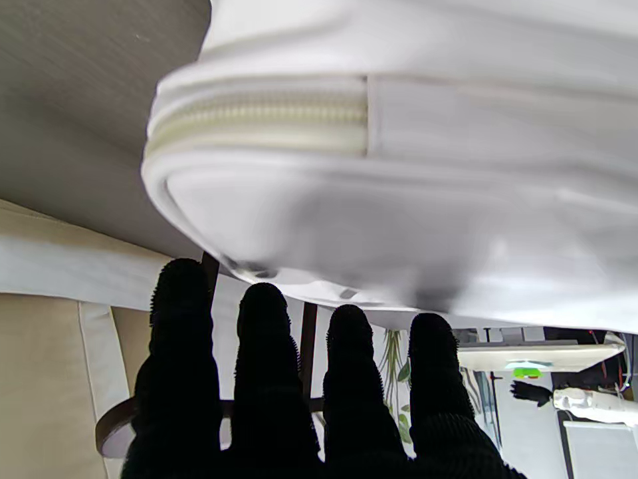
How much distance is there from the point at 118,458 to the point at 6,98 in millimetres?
228

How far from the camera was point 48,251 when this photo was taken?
0.371m

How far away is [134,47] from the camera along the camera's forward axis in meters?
0.173

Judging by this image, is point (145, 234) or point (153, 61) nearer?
point (153, 61)

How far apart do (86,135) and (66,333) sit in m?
0.226

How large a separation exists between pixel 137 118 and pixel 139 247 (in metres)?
0.269

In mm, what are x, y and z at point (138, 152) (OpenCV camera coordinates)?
(-127, -62, 257)

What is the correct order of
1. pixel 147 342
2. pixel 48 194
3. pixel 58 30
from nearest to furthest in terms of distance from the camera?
pixel 58 30 < pixel 48 194 < pixel 147 342

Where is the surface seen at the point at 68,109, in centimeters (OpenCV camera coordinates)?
(-14.9, -7.7, 21.8)

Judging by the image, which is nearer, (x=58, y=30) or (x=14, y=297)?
(x=58, y=30)

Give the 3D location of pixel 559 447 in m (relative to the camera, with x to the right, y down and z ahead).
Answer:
(1.655, 1.429, 2.445)

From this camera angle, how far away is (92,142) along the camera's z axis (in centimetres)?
24.9

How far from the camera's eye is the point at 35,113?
0.221m

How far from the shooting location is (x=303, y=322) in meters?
0.397

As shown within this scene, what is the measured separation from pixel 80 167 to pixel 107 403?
0.241 metres

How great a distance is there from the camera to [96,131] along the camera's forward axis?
23.6 centimetres

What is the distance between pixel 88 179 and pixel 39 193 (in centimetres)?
6.7

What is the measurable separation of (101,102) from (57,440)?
0.306 m

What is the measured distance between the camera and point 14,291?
1.111ft

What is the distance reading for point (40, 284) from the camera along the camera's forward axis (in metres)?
0.358

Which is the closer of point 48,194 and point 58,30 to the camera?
point 58,30

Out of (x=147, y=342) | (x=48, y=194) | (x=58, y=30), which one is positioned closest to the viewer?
(x=58, y=30)

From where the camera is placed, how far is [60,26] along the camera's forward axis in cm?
16.5
